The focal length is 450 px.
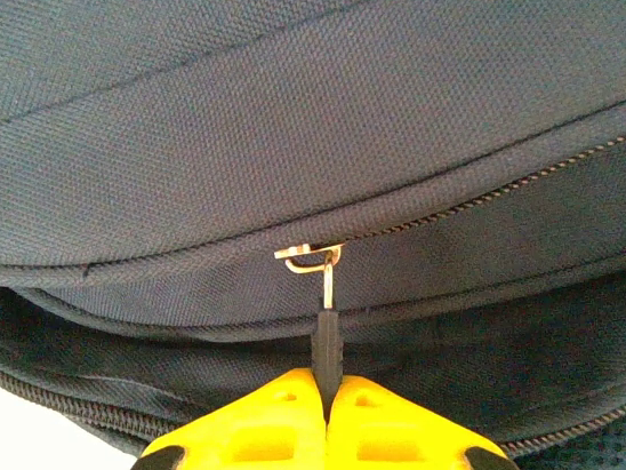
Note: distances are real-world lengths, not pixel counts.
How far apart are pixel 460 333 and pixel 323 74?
7.1cm

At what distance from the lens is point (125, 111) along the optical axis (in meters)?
0.09

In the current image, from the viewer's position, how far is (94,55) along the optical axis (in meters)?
0.09

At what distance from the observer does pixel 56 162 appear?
0.09 metres

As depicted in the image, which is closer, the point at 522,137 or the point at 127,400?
the point at 522,137

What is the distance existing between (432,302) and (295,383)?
0.04 metres

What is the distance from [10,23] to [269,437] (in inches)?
3.38

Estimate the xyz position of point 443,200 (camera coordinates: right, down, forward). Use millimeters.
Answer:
(25, -7, 84)

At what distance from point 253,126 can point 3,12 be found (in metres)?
0.05

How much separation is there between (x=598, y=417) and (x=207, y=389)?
0.09 meters

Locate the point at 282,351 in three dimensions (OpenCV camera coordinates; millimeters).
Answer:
(-7, 28, 109)

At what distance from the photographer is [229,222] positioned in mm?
87

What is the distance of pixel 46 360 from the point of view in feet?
0.37

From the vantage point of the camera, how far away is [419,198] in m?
0.08

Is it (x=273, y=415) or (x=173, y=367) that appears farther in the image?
(x=173, y=367)

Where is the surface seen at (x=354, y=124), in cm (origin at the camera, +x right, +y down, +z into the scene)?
(0.8, -2.1, 8.3)

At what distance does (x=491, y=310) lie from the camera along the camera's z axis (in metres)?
0.11

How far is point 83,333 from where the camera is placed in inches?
4.63

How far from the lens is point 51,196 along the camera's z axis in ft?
0.29

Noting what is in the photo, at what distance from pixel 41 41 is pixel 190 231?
0.04 metres

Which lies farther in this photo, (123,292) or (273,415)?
(123,292)
